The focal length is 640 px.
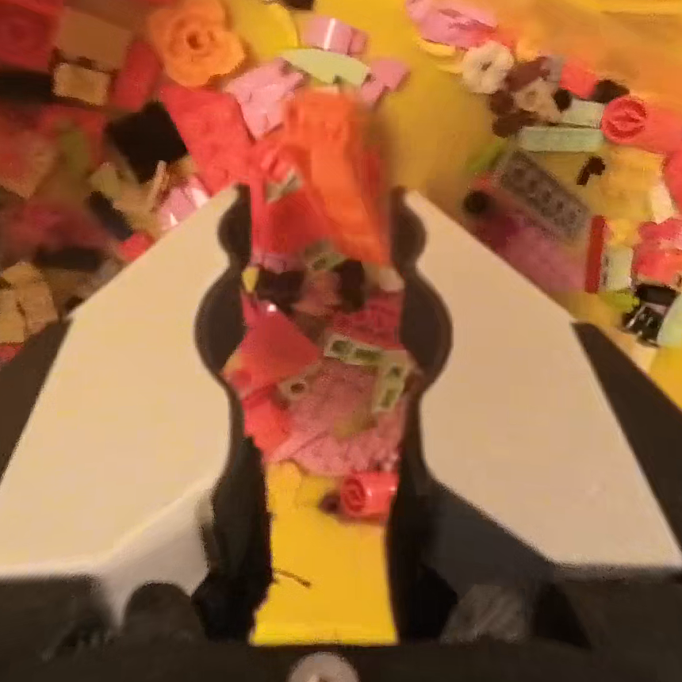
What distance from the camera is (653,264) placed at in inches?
9.70

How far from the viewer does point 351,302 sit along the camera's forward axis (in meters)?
0.205

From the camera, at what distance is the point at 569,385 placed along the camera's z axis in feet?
0.282

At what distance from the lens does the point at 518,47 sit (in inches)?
7.29

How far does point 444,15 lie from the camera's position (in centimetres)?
17.4

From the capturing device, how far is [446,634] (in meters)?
0.066

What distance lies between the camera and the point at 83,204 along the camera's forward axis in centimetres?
17.0

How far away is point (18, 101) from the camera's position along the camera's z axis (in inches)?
5.87

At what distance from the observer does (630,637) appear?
62mm
